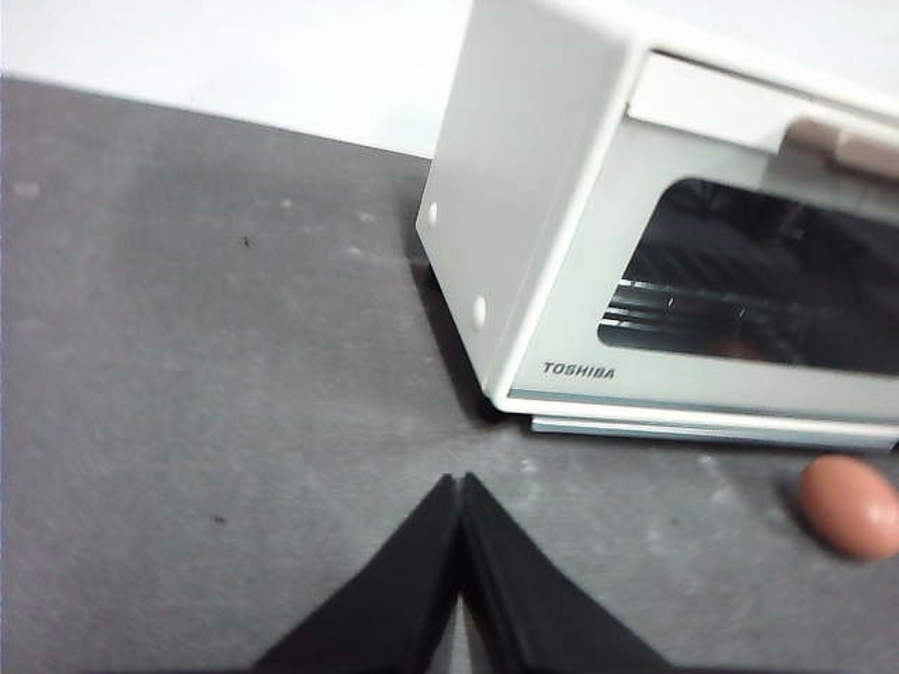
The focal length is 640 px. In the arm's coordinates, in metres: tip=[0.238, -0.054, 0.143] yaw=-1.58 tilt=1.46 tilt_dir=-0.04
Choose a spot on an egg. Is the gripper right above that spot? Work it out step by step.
Egg: pixel (850, 504)
Where the gripper would land: below the picture
Error right in the picture ≈ 0.240 m
Error up in the picture ≈ 0.168 m
Picture right, in the arm's axes = (cos(yaw), sin(yaw)) = (cos(-1.58), sin(-1.58)) = (-0.009, -1.000)
Picture up, in the arm's axes = (-sin(yaw), cos(yaw)) = (1.000, -0.009)
Move = error right × picture right + error up × picture up = 0.240 × (-0.009, -1.000) + 0.168 × (1.000, -0.009) = (0.166, -0.242) m
Target = tip + move = (0.238, -0.054) + (0.166, -0.242) = (0.404, -0.296) m
Distance to move = √(0.166² + (-0.242)²) = 0.293 m
Lined up (within 0.02 m)? 0.293 ≥ 0.02, so no
